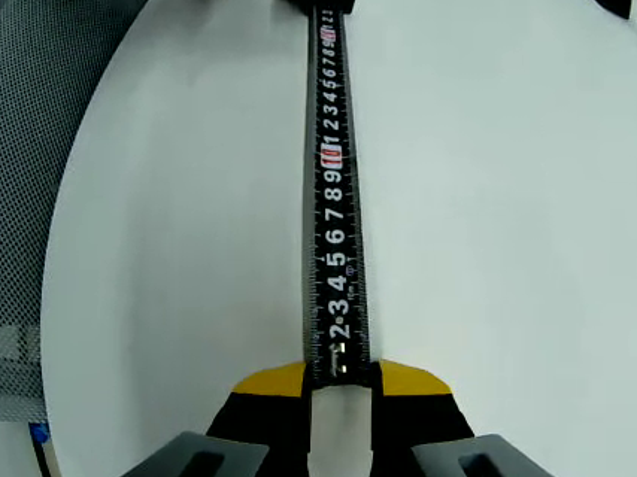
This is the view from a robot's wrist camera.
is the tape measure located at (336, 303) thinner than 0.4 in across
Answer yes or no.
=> No.
